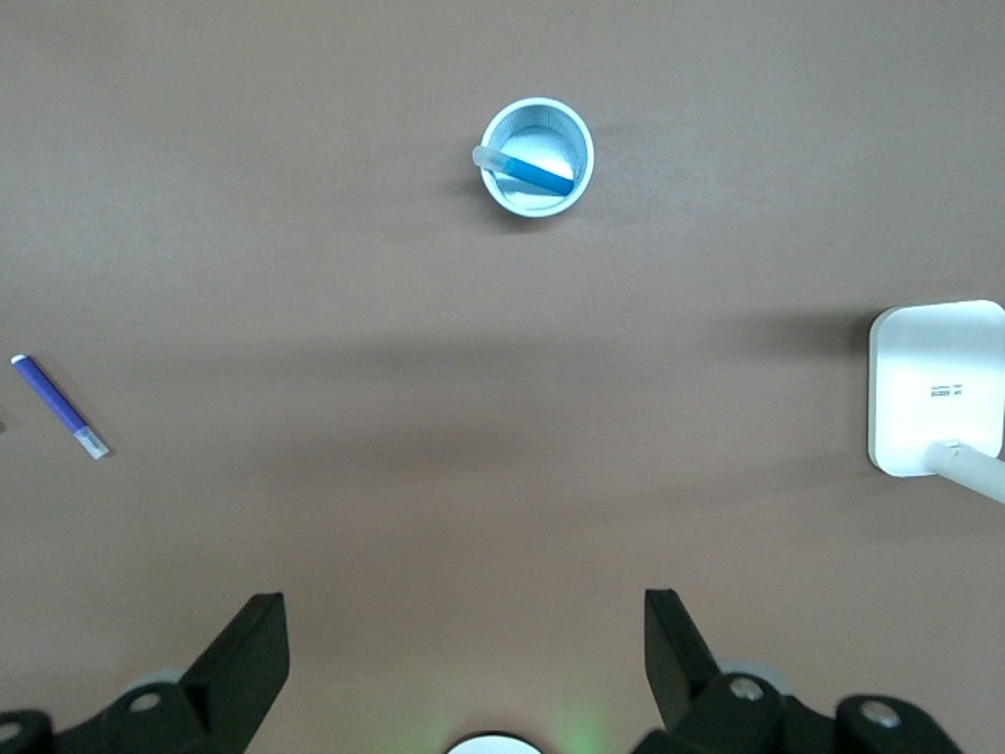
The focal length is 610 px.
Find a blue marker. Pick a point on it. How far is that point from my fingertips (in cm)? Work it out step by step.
Where the fingertips would meet: at (466, 601), depth ≈ 16.4 cm
Blue marker: at (22, 362), depth ≈ 62.4 cm
Ahead = object depth - fingertip depth = 62.4 - 16.4 = 46.0 cm
Right of the fingertips ≈ -49.1 cm
Down from the fingertips ≈ -7.8 cm
Distance = sqrt(ahead^2 + right^2 + down^2) = sqrt(46.0^2 + (-49.1)^2 + (-7.8)^2) = 67.7 cm
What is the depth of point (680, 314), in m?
0.590
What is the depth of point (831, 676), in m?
0.664
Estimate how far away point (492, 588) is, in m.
0.663
